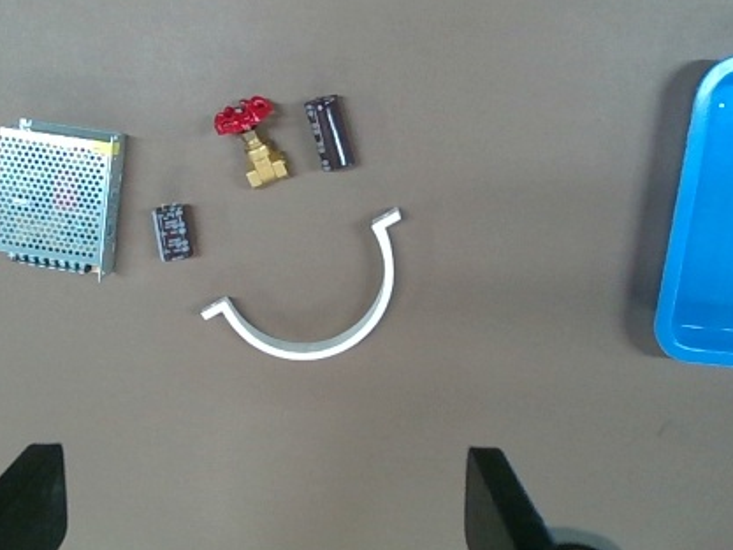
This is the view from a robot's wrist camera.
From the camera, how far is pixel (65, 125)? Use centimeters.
The camera is 58.1 centimeters from pixel (65, 125).
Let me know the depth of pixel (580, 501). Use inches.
27.2 inches, roughly.
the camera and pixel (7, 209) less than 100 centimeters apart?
yep
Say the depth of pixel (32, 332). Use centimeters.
Looks like 63.0 centimeters.
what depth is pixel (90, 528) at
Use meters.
Around 0.684 meters.
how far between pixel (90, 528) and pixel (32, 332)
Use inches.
Best guess: 8.3 inches.
